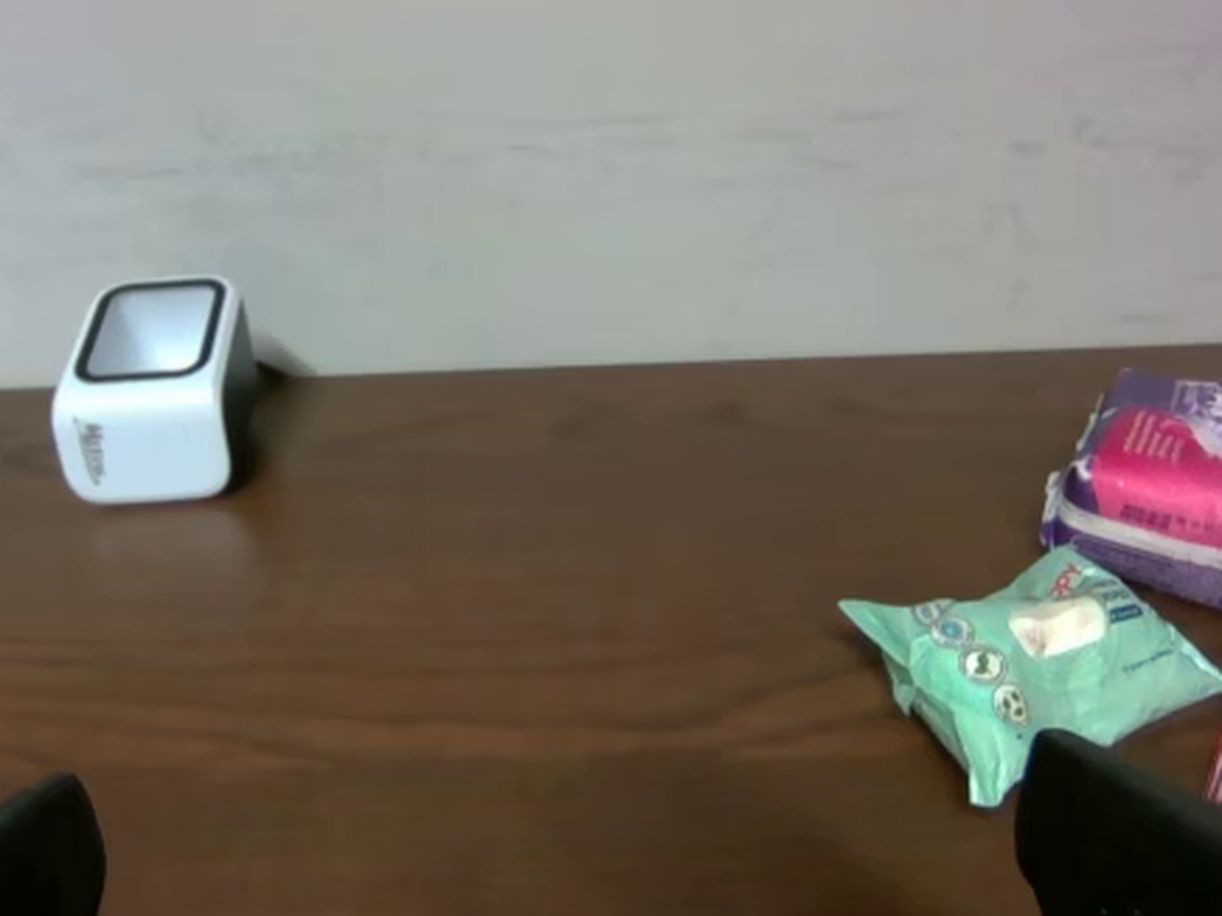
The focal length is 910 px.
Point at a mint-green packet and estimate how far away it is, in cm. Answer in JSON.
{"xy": [1057, 656], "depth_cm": 30.7}
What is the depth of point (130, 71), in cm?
52.0
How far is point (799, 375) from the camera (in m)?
0.594
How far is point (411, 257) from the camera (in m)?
0.574
